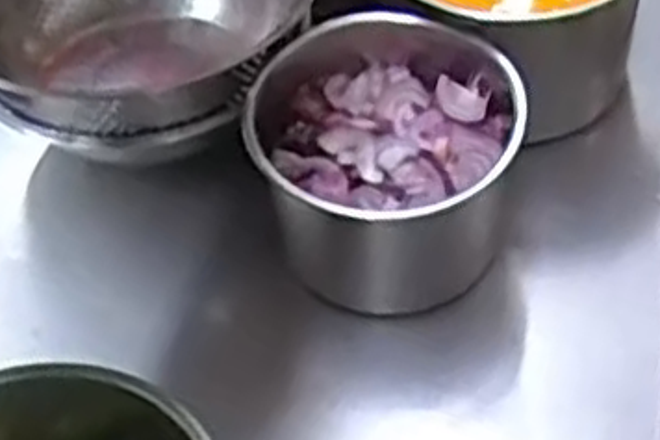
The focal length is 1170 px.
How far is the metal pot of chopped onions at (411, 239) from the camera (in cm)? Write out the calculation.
Opposite edges: (380, 10), (380, 315)
Physical size ≈ 18.2 cm
Size in pixels = 315 - 10 = 305 px
Distance = focal length * physical size / size in pixels = 1170 * 18.2 / 305 = 69.8 cm
